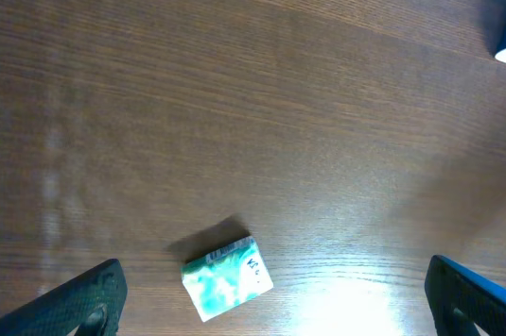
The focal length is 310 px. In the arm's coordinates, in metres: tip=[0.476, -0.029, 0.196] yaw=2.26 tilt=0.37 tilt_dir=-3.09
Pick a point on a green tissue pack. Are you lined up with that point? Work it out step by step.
Green tissue pack: pixel (225, 276)
Spot straight below the gripper: (228, 167)
Gap right in the picture ≈ -0.006 m
Gap up in the picture ≈ -0.097 m
Picture right, in the arm's axes = (cos(yaw), sin(yaw)) = (cos(2.26), sin(2.26)) = (-0.636, 0.772)
Picture up, in the arm's axes = (-sin(yaw), cos(yaw)) = (-0.772, -0.636)
Move = gap right × picture right + gap up × picture up = -0.006 × (-0.636, 0.772) + (-0.097) × (-0.772, -0.636) = (0.079, 0.057) m
New position = tip + move = (0.476, -0.029) + (0.079, 0.057) = (0.555, 0.028) m
Length of the move = √(0.079² + 0.057²) = 0.097 m
Lined up (within 0.02 m)? 0.097 ≥ 0.02, so no
